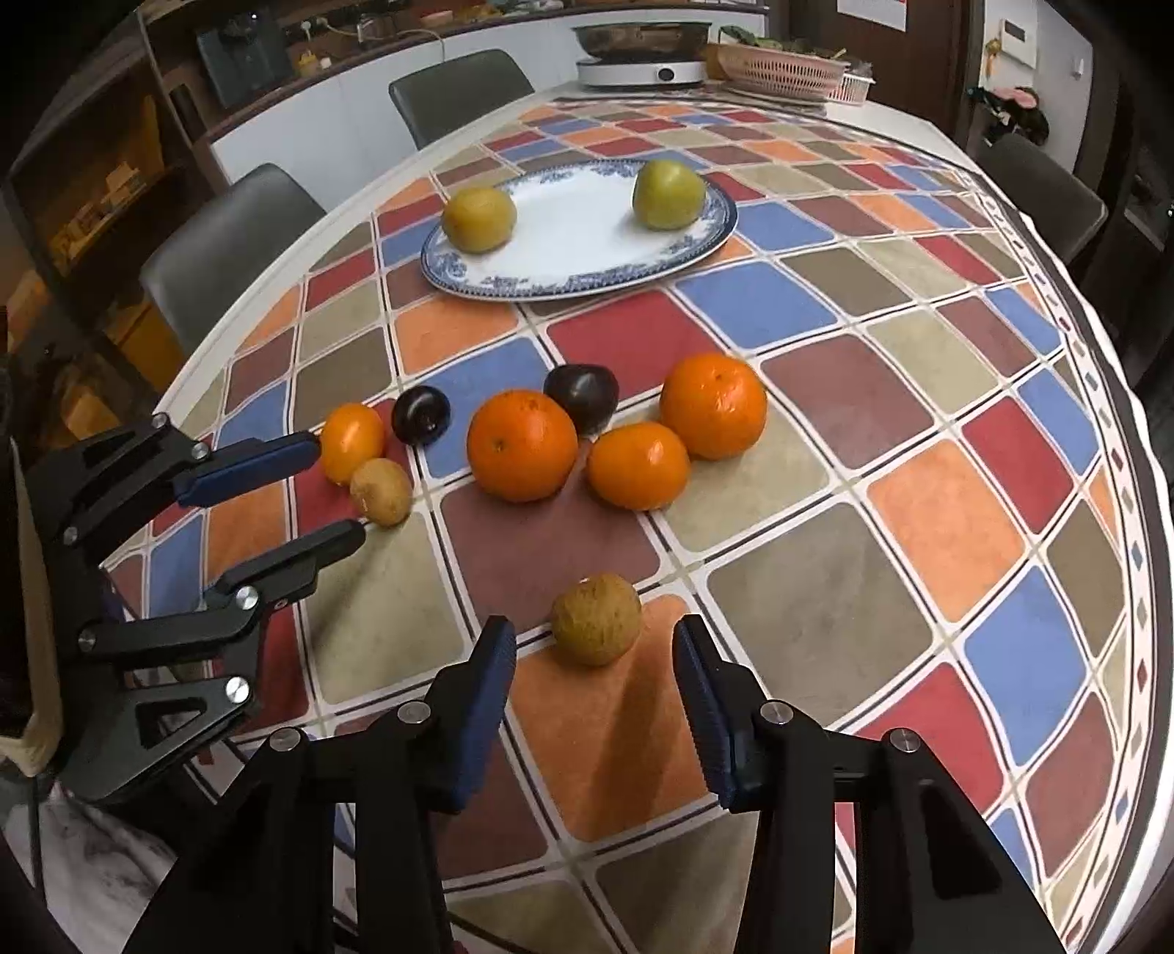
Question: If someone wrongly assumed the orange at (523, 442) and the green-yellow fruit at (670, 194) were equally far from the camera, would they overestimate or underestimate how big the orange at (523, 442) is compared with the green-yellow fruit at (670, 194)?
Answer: Overestimate

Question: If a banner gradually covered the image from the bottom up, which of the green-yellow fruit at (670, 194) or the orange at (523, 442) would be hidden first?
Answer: The orange

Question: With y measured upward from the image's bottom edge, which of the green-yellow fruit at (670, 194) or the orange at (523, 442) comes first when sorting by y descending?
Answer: The green-yellow fruit

